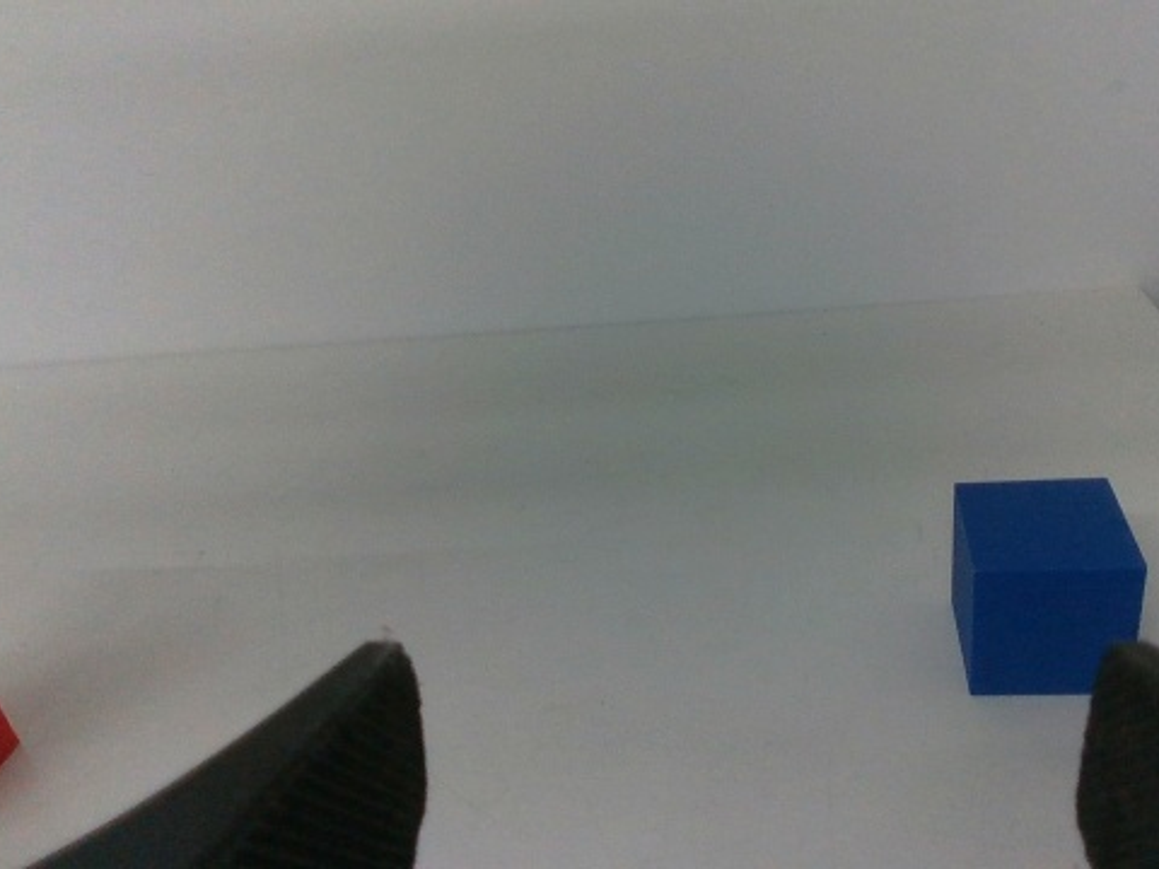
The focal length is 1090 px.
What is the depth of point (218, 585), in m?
0.445
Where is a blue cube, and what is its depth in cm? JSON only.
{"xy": [1046, 582], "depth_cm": 32.6}
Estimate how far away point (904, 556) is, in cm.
42.1
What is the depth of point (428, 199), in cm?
61.5
